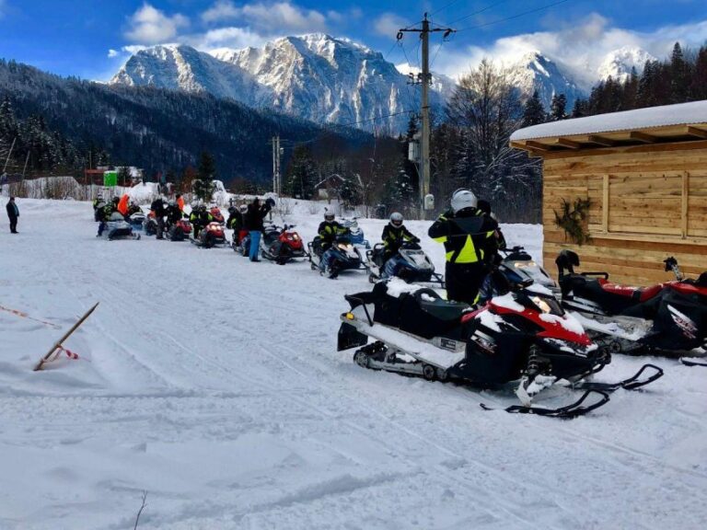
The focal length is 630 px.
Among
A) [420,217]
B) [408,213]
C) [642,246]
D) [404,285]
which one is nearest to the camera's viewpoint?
[404,285]

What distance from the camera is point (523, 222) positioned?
30875 millimetres

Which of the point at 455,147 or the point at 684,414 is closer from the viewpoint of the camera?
the point at 684,414

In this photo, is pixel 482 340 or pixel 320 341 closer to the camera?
pixel 482 340

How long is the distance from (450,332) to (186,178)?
60.3 meters

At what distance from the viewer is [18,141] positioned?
69812 mm

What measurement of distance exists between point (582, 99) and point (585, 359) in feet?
199

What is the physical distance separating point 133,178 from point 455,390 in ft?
236

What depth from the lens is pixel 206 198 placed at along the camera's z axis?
44906 millimetres

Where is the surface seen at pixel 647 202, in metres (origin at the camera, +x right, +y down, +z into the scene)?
(4.44, -0.94, 9.49)

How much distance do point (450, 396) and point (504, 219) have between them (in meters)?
27.5

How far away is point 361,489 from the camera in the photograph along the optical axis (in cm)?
311

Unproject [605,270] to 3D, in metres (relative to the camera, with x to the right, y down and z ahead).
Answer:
(4.07, 0.10, 10.16)

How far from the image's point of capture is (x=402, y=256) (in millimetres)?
10227

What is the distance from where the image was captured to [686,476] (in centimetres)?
330

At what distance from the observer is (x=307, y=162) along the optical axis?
63.0 meters

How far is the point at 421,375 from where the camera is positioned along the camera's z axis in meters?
5.19

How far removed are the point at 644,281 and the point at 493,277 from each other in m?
5.44

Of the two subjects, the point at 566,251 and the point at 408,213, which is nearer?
the point at 566,251

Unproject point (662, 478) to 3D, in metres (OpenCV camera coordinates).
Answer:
(1.62, 1.11, 3.29)

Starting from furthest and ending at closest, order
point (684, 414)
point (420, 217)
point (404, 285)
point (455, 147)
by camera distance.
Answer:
1. point (455, 147)
2. point (420, 217)
3. point (404, 285)
4. point (684, 414)

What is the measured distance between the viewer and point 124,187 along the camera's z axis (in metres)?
54.0

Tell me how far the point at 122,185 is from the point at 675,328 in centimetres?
5949
